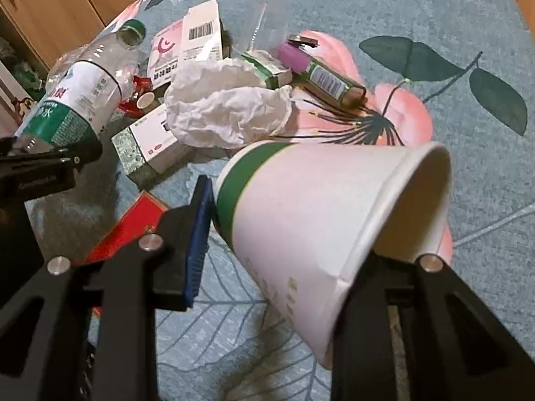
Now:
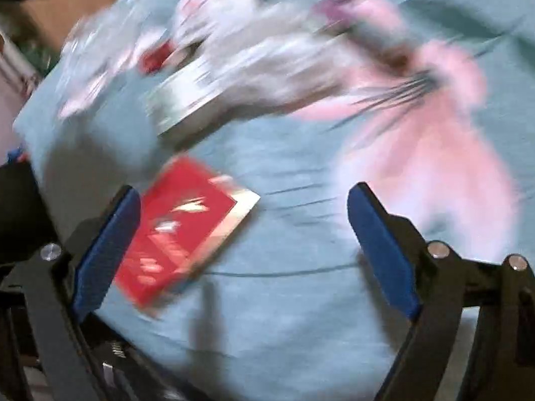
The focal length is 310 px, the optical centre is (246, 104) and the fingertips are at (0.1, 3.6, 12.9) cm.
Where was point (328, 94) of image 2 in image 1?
[280, 137]
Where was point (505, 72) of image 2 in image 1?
[458, 113]
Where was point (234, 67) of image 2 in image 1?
[191, 115]
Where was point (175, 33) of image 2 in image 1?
[148, 73]
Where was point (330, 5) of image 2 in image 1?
[286, 50]
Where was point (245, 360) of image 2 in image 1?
[186, 371]
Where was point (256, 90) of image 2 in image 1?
[211, 136]
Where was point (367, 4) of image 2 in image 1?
[323, 47]
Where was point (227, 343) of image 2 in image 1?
[171, 356]
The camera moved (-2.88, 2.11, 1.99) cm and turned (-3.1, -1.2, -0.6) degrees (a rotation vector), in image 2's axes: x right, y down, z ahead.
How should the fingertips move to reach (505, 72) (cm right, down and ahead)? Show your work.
Match in image 1: (458, 113)
Lens distortion: too large to triangulate
Depth ≈ 17.2 cm
Right of the camera ≈ 19.6 cm
Down from the camera ≈ -2.4 cm
From the fingertips = (right, down, depth) - fingertips = (19.6, -2.4, 17.2) - (0.1, 3.6, 12.9) = (19.5, -6.0, 4.3) cm
Between the fingers? no
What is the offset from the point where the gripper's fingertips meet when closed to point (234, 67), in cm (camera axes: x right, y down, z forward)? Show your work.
Match in image 1: (191, 115)
Lens distortion: small
With the camera's turn undone = (191, 115) rotated by (3.1, 1.2, 0.6) degrees = (198, 98)
Shift in x = 198 - 234 = -36 px
Pixels from centre = 198 - 246 = -48 px
Depth = (focal length * move right - pixels from centre * move ahead) / shift = (310 * (-2.88) - (-48) * 1.99) / (-36) = (-892.8 - (-95.52)) / (-36) = -797.28 / (-36) = 22.1 cm
Right of the camera = (x - centre x) * depth / focal length = (234 - 246) * 22.1 / 310 = -0.9 cm
Down from the camera = (y - centre y) * depth / focal length = (67 - 104) * 22.1 / 310 = -2.6 cm
From the fingertips = (right, down, depth) - fingertips = (-0.9, -2.6, 22.1) - (0.1, 3.6, 12.9) = (-1.0, -6.2, 9.2) cm
Between the fingers? no
